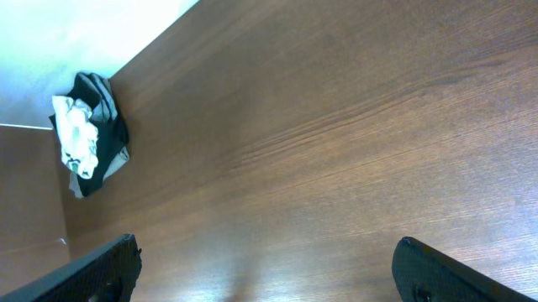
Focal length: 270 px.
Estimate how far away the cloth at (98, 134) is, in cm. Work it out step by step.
Actual size ≈ 33.2 cm
Edge pixels: (96, 75), (100, 187)
Apparent size = sqrt((100 - 96)^2 + (187 - 75)^2) = 112 px
Depth = focal length * actual size / apparent size = 270 * 33.2 / 112 = 80.0 cm
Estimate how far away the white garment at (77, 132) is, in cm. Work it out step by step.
Actual size ≈ 23.1 cm
Edge pixels: (72, 99), (84, 178)
Apparent size = sqrt((84 - 72)^2 + (178 - 99)^2) = 80 px
Depth = focal length * actual size / apparent size = 270 * 23.1 / 80 = 78.0 cm
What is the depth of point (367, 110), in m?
0.445
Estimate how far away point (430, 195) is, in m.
0.396
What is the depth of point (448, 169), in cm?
38.6
